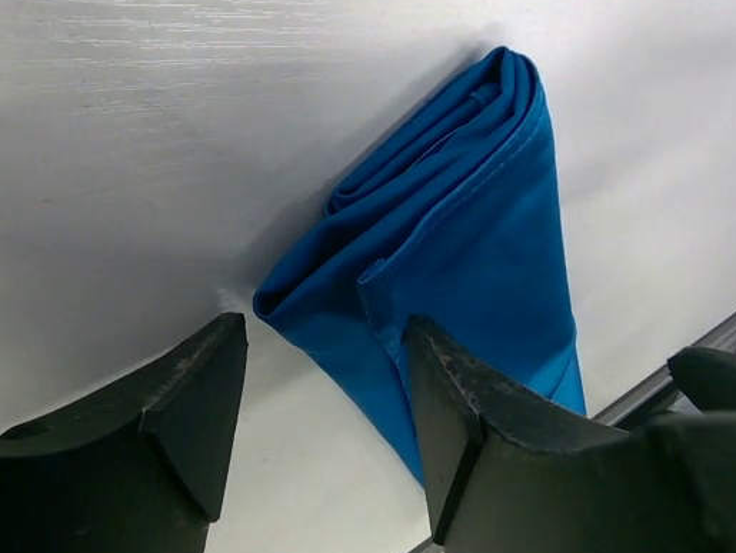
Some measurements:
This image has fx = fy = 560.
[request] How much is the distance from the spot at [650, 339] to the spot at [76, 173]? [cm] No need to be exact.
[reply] 45cm
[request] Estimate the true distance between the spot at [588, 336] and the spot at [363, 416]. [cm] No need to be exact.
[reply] 19cm
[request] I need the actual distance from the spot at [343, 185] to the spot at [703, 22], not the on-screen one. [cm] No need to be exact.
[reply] 20cm
